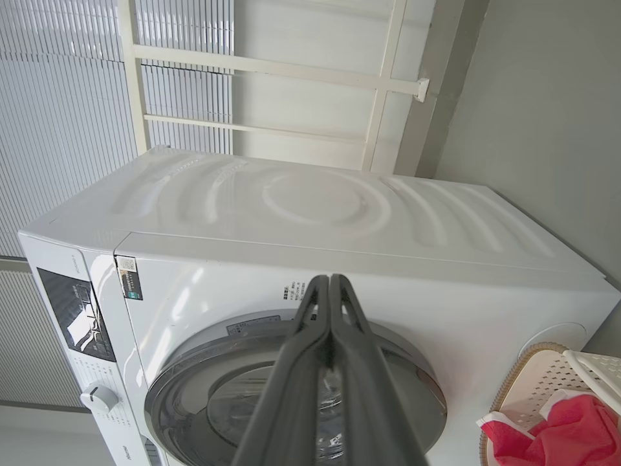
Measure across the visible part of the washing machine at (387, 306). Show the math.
Real size ≈ 83.2 cm
Opposite edges: (46, 306), (613, 306)
Size in the image = 613 − 46 = 567 px
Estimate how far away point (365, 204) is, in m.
0.634
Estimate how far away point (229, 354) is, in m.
0.436
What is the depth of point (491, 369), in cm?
51.7
